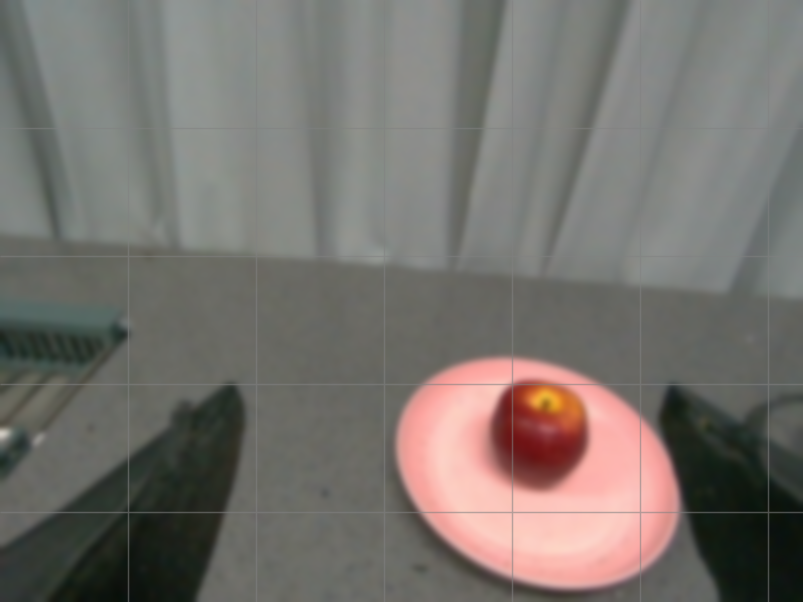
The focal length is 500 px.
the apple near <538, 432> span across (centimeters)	7.3
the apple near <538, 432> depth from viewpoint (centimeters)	37.4
